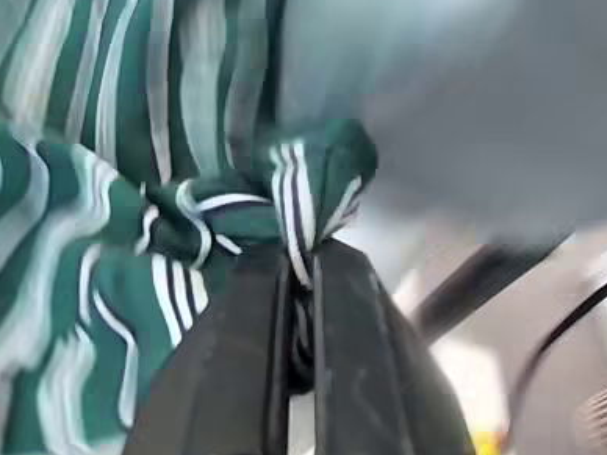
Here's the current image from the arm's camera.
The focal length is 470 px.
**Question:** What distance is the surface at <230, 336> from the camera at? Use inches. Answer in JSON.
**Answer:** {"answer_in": 2.6}

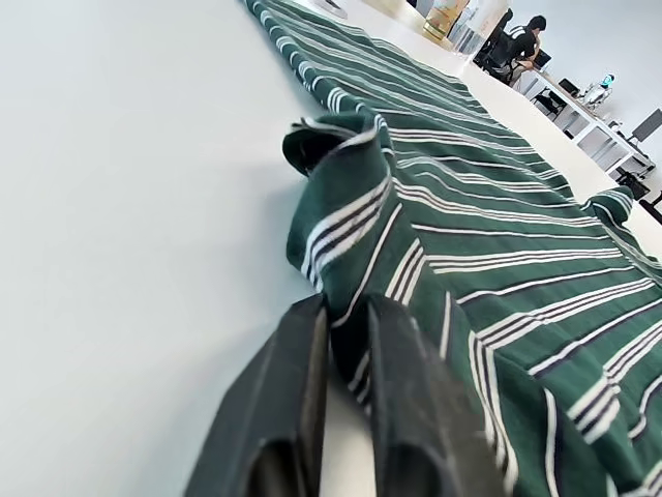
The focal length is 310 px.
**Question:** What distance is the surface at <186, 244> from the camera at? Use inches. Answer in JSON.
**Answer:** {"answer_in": 4.0}

